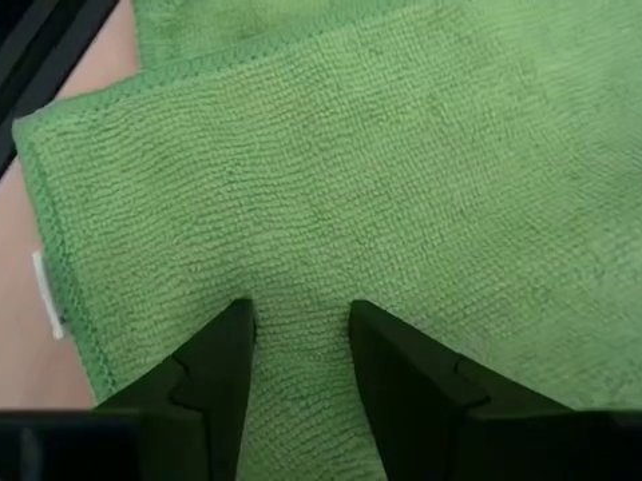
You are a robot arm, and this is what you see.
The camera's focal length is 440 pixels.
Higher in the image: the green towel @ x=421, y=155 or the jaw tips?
the green towel @ x=421, y=155

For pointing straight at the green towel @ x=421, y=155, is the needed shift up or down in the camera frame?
up

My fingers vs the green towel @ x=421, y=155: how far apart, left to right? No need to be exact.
3 centimetres right

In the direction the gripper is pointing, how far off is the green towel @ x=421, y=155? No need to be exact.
~2 centimetres

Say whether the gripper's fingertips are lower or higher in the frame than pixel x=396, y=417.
higher

